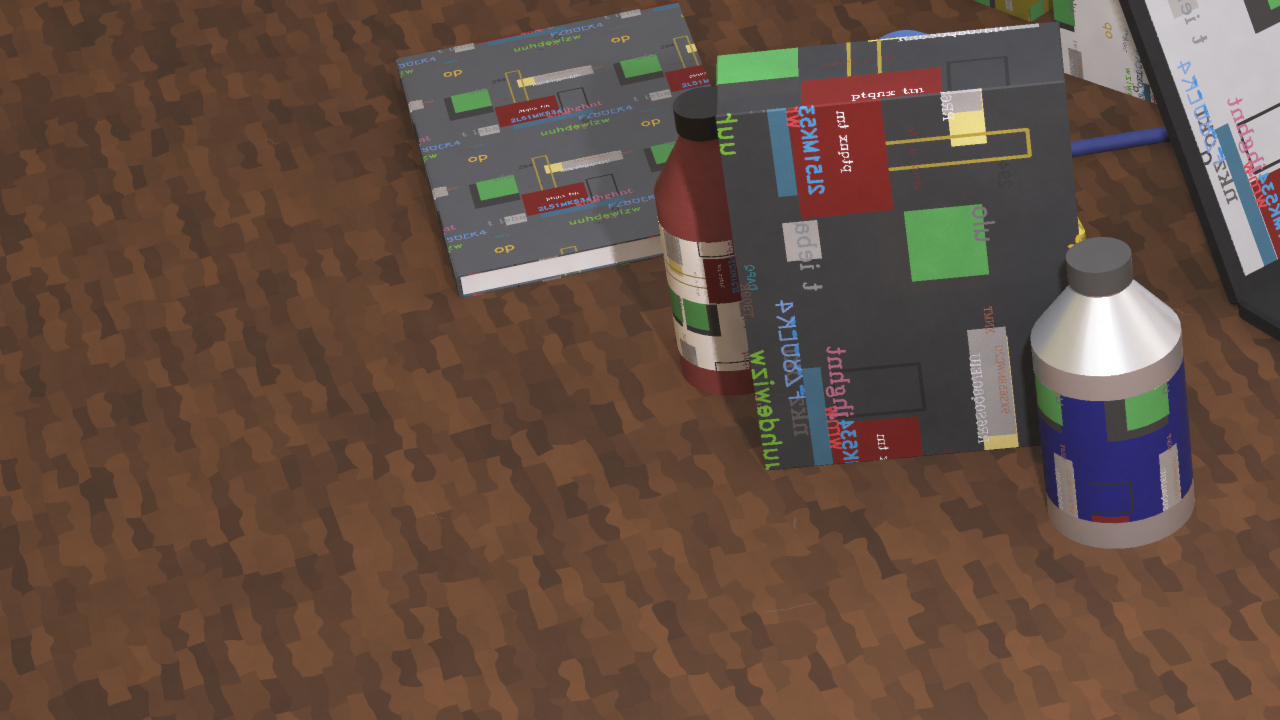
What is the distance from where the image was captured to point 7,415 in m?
2.386

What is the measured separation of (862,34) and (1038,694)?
2.009 feet

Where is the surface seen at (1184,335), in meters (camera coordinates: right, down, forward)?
(0.272, -0.012, 2.306)

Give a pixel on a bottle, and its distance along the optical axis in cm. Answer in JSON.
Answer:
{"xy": [1112, 405], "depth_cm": 212.1}

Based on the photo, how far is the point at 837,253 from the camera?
7.164ft

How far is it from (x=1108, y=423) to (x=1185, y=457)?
5.5 cm

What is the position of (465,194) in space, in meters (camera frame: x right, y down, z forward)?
(-0.094, -0.089, 2.480)

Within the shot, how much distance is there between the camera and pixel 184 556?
226.1 cm

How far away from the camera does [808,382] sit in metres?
2.226

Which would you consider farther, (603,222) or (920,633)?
(603,222)

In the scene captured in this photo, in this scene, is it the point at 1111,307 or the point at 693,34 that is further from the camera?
the point at 693,34

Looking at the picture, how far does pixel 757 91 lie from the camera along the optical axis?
84.87 inches

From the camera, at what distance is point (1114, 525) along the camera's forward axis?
215.9cm

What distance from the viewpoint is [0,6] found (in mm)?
2756

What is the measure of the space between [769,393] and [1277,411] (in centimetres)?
24.8

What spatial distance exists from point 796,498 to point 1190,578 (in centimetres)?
20.6

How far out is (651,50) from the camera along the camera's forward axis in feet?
8.471

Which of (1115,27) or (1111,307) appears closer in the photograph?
(1111,307)
